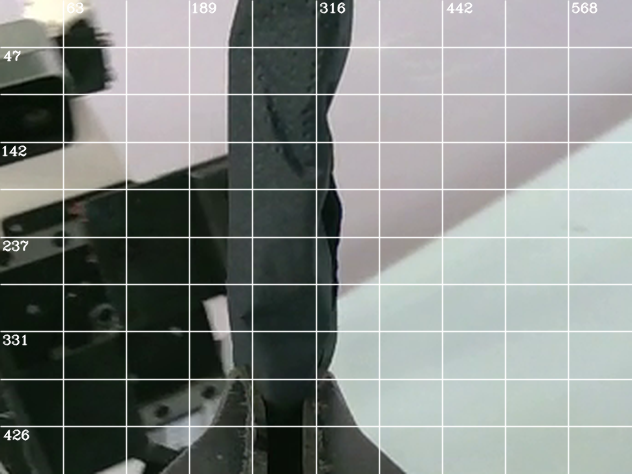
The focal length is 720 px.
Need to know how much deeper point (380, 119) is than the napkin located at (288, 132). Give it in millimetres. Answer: 654 mm behind.
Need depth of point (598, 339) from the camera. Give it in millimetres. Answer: About 585 mm from the camera.
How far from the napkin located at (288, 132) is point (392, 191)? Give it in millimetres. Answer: Roughly 707 mm.
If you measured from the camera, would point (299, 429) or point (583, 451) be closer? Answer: Point (299, 429), it seems.
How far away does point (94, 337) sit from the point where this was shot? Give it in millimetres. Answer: Depth: 248 mm.
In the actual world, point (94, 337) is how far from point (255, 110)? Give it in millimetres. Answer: About 165 mm, straight-line.
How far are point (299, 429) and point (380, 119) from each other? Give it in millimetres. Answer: It comes to 675 mm.
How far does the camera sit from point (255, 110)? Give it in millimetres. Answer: It's about 109 mm away.
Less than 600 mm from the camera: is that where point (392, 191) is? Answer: no
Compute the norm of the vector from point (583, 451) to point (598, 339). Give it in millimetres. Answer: 102 mm
